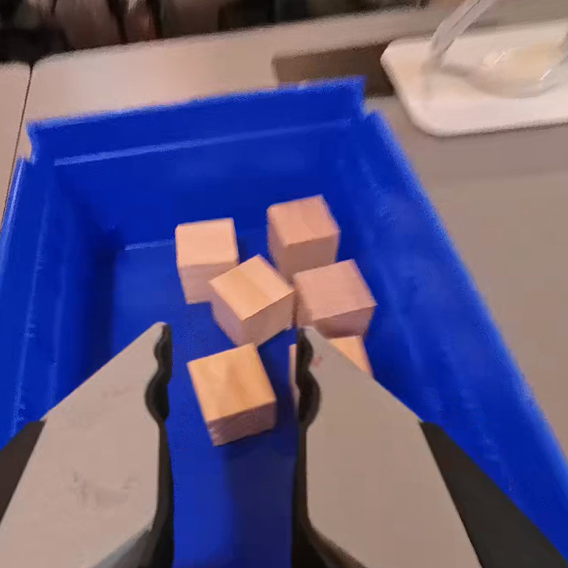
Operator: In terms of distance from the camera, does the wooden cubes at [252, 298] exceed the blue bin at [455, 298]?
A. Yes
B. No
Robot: A
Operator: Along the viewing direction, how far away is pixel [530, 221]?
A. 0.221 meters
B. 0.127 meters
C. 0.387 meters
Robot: C
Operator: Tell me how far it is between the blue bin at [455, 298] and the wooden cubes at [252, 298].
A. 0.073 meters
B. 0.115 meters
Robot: B
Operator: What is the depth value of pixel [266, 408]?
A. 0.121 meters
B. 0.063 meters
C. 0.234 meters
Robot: C
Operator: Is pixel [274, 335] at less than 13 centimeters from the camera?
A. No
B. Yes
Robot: A
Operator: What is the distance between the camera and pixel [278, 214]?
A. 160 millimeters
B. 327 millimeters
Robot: B
